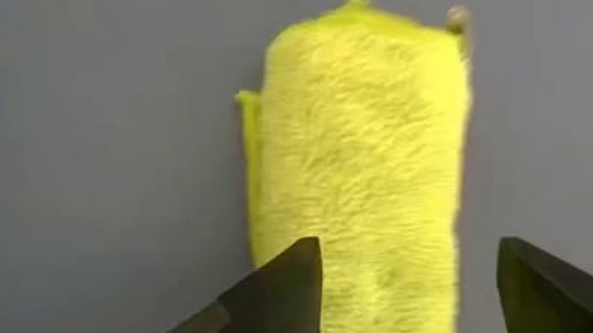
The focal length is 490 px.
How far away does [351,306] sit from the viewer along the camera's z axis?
133 millimetres

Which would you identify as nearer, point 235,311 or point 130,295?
point 235,311

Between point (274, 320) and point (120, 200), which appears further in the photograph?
point (120, 200)

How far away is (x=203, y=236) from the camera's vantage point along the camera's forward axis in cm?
16.2

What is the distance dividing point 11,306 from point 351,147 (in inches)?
4.38

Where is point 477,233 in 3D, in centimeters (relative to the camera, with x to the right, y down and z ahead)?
(6.8, 2.6, 17.8)

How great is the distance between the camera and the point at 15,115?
158 millimetres

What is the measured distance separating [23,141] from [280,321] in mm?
120

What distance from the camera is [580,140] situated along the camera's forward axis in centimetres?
18.8

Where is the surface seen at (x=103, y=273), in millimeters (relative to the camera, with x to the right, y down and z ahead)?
(-59, 33, 159)

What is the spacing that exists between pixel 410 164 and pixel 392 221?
1.7 centimetres

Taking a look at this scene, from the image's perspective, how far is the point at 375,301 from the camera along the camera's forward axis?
0.440 feet

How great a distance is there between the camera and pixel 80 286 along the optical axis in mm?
158

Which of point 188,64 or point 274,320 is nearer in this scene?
point 274,320

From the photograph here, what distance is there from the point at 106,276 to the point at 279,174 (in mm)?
65

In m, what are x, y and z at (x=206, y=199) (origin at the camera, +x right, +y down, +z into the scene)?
(-0.028, 0.011, 0.163)

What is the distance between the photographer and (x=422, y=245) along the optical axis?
0.445ft

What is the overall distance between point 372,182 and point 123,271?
3.30 inches

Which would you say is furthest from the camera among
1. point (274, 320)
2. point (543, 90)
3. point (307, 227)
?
point (543, 90)

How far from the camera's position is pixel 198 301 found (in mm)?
162

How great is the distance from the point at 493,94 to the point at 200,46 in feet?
0.358

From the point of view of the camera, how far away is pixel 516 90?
0.605 feet

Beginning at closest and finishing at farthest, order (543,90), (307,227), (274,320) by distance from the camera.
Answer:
1. (274,320)
2. (307,227)
3. (543,90)
